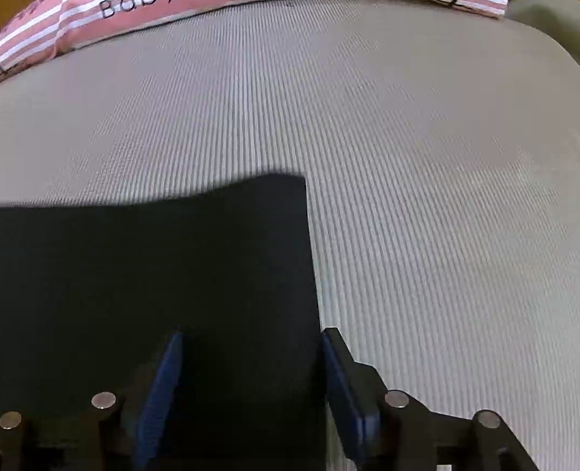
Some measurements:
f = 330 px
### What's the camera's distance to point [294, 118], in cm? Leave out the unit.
18.9

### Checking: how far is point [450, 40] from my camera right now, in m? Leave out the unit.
0.247

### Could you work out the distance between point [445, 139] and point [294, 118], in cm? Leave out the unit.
9.1

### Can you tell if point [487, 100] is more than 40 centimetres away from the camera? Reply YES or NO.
NO

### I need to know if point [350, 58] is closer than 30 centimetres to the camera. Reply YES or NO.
YES

